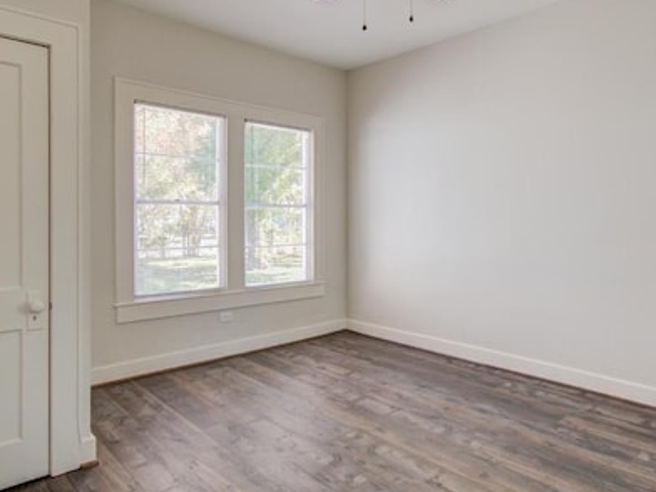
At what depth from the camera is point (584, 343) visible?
11.9 ft

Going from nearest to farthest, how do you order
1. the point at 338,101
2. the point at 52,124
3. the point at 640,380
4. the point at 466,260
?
the point at 52,124 < the point at 640,380 < the point at 466,260 < the point at 338,101

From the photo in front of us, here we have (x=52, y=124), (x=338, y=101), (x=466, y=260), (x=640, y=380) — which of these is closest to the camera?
(x=52, y=124)

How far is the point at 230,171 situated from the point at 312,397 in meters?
2.11

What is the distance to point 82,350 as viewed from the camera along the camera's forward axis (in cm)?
243

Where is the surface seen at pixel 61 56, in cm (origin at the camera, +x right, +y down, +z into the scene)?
(-133, -95, 228)

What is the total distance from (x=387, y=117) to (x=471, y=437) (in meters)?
3.21

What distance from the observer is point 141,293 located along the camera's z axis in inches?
152

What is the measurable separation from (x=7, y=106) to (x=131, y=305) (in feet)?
6.40

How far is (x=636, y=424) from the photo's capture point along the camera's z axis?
3054 millimetres

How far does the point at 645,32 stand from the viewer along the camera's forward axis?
3.20 metres

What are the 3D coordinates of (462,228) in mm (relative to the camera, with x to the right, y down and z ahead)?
(1230, -171, 4336)

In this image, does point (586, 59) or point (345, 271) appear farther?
point (345, 271)

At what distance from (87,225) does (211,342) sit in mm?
2089

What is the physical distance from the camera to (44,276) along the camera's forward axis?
230 centimetres

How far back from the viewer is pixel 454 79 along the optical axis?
4.29m

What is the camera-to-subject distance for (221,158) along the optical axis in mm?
4265

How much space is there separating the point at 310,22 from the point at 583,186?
2546 mm

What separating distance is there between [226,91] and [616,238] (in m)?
3.40

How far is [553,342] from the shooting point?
3.81 meters

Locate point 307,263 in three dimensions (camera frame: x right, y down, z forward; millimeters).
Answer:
(-228, 178, 5119)

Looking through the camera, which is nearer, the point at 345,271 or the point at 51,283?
the point at 51,283

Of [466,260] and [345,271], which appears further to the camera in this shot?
[345,271]
